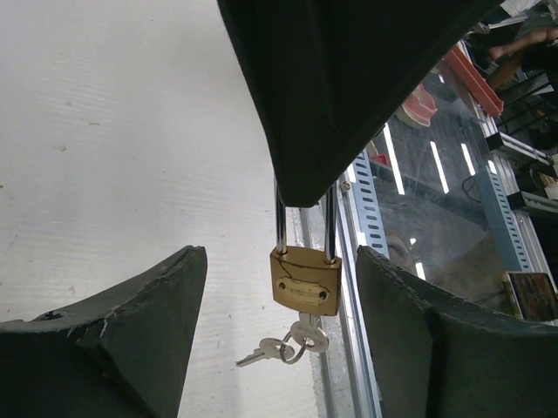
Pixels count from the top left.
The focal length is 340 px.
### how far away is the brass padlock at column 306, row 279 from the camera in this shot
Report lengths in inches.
approximately 5.4 in

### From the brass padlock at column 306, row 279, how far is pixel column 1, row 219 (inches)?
approximately 7.1 in

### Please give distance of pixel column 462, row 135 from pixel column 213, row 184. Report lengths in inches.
approximately 20.4 in

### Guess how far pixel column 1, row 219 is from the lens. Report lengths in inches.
approximately 7.6 in

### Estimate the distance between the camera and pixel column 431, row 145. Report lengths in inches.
approximately 20.7 in

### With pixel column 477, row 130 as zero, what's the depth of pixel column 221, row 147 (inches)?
approximately -14.1 in

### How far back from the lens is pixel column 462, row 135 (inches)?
approximately 24.0 in

